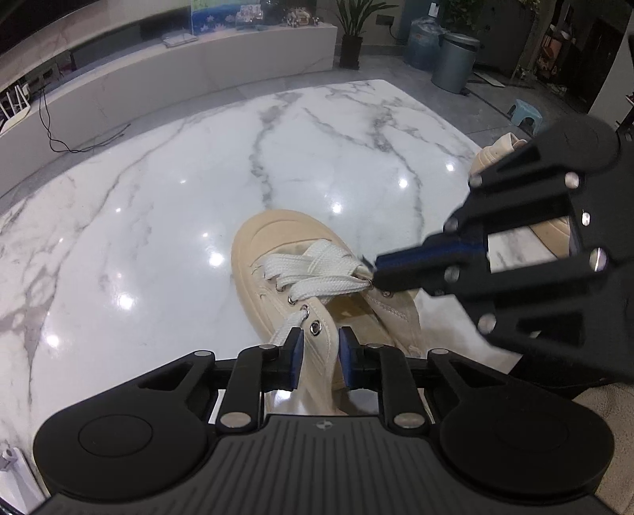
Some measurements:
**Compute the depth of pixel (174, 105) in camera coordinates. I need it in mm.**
That's 1213 millimeters.

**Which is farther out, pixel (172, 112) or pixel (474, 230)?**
Pixel (172, 112) is more distant.

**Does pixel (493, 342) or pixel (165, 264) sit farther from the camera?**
Pixel (165, 264) is further away.

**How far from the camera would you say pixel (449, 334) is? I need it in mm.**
271 millimeters from the camera.

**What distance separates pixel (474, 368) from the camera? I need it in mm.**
Approximately 86 millimeters.

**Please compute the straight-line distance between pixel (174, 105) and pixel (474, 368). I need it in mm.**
Looks like 1624 millimeters.

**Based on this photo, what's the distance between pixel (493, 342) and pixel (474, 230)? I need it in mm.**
approx 54 millimeters

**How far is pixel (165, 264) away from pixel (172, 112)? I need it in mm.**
It comes to 1288 millimeters.

